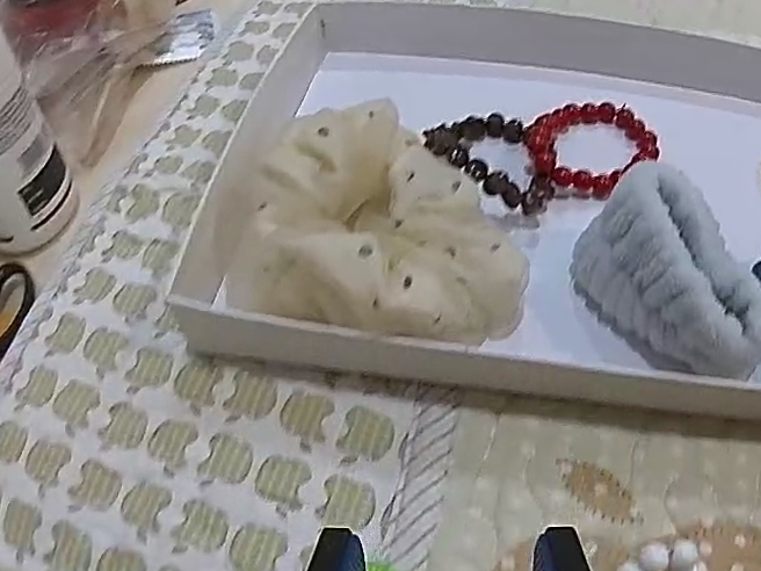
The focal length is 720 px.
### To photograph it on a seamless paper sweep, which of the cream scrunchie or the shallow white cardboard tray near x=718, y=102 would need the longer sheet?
the shallow white cardboard tray

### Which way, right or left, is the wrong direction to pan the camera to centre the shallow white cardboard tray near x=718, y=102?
left

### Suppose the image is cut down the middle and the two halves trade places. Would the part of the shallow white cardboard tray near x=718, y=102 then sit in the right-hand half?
no

